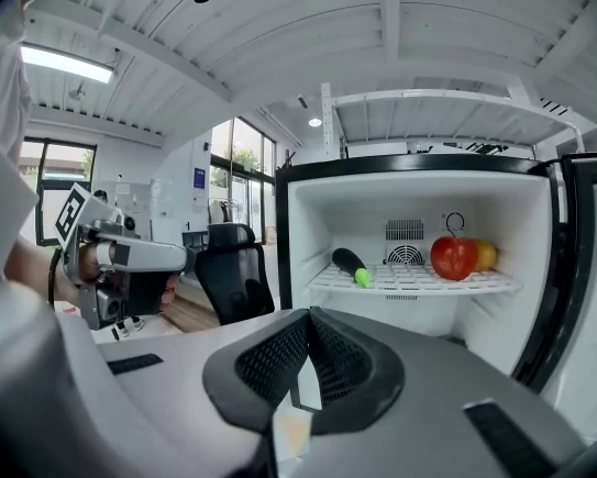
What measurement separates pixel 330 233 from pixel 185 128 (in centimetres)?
301.4

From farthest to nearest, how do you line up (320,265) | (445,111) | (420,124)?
1. (420,124)
2. (445,111)
3. (320,265)

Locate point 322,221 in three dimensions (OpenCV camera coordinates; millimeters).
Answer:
(49, -35, 332)

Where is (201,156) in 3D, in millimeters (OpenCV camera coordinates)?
(-2215, -1819, 3225)

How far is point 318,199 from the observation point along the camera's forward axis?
271mm

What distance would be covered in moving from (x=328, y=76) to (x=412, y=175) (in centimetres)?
186.0

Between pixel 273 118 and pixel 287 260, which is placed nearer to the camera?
pixel 287 260

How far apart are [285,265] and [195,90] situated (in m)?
2.49

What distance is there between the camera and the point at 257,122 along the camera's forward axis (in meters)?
4.67

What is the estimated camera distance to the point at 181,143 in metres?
2.26

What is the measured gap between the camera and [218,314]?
837 mm

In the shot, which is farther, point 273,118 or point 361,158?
point 273,118

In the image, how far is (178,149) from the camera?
8.853ft

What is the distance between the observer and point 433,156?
0.14m

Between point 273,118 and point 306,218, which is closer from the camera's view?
point 306,218

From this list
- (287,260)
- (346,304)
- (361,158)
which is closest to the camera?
(361,158)

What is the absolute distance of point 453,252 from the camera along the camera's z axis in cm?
19.4

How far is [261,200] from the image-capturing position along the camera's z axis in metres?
5.75

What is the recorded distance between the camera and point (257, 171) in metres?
5.35

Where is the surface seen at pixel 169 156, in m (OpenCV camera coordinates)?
(-2.512, -1.532, 2.555)

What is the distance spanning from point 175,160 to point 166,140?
0.47 meters

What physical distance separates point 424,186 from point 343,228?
0.734ft

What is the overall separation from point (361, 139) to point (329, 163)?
51.07 inches
